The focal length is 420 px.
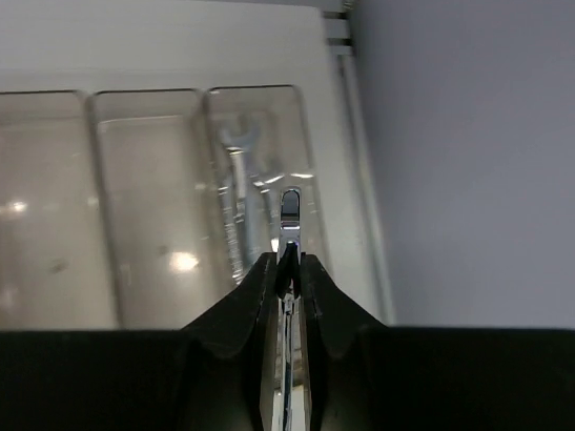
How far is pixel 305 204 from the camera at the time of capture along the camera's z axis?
1.260 ft

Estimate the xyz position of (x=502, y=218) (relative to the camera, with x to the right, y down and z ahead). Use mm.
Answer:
(165, 2, 316)

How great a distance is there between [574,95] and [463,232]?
136 millimetres

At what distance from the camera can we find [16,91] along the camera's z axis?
11.90 inches

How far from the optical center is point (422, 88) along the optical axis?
369mm

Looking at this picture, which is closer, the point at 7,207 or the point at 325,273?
the point at 325,273

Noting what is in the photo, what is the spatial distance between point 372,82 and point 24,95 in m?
0.31

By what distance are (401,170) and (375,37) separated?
5.41 inches

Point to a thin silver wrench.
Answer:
(290, 206)

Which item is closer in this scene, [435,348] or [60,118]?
[435,348]

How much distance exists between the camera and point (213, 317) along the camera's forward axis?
0.287 ft

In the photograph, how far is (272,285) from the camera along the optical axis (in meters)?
0.12

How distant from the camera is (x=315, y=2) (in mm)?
417

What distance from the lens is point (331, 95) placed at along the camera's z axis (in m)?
0.41

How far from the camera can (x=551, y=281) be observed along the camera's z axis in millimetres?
289

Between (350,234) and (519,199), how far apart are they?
0.15 m

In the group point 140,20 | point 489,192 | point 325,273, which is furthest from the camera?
point 140,20

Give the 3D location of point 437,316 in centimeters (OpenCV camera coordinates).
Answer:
(14.3, 9.6, 39.5)
